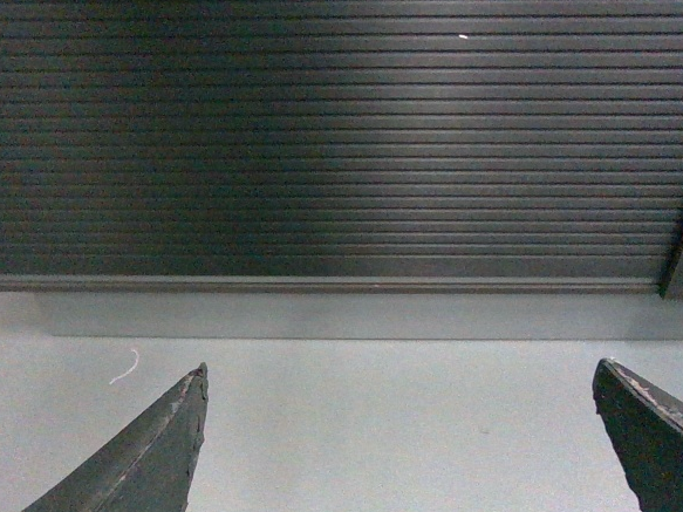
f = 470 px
The straight-line distance between the surface at [9, 24] and the surface at [113, 476] is 0.863 meters.
As for the surface at [384, 246] and the surface at [197, 20], the farther away is the surface at [384, 246].
Checking the surface at [113, 476] against the surface at [170, 107], the farther from the camera turns out to be the surface at [170, 107].
The surface at [16, 132] and the surface at [170, 107] are 0.264 meters apart.
